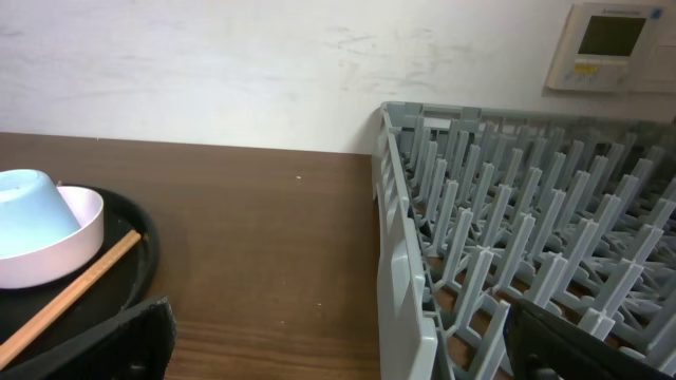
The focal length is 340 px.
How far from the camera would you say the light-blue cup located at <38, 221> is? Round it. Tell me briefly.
I'd estimate 30 centimetres.

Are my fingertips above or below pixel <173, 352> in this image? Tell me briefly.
In the image, the fingertips are above pixel <173, 352>.

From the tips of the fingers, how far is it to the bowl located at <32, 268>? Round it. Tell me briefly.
roughly 34 centimetres

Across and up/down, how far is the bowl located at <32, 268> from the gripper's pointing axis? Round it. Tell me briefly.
Move 27 centimetres to the left and 12 centimetres down.

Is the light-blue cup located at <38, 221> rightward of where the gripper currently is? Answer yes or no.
No.

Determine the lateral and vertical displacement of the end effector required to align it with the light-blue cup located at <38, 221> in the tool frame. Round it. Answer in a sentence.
It's 27 centimetres to the left and 8 centimetres down in the gripper's frame.

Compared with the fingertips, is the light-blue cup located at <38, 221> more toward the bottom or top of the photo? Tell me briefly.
The light-blue cup located at <38, 221> is nearer the top of the photo than the fingertips.

